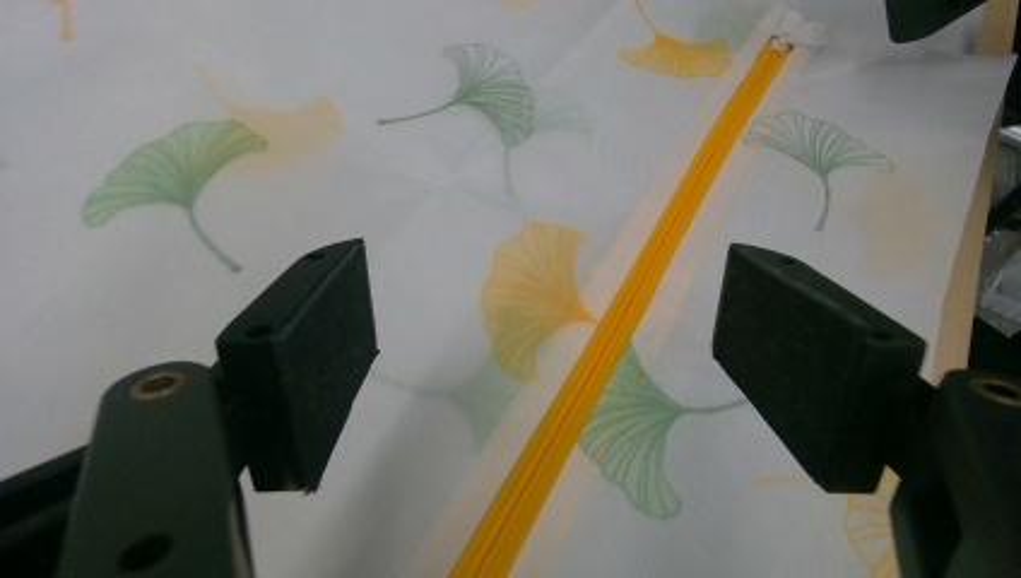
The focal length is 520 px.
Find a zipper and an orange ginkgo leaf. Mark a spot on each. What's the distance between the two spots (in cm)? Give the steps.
Zipper: pixel (608, 343), depth ≈ 15.8 cm
Orange ginkgo leaf: pixel (533, 304), depth ≈ 16.1 cm
Offset in the image plane ≈ 2.5 cm
Depth offset = 16.1 - 15.8 = 0.3 cm
Distance = sqrt(offset in the image plane^2 + depth offset^2) = sqrt(2.5^2 + 0.3^2) = 2.5 cm
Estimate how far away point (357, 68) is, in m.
0.202
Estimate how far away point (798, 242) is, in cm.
18.7
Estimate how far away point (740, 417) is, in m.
0.152
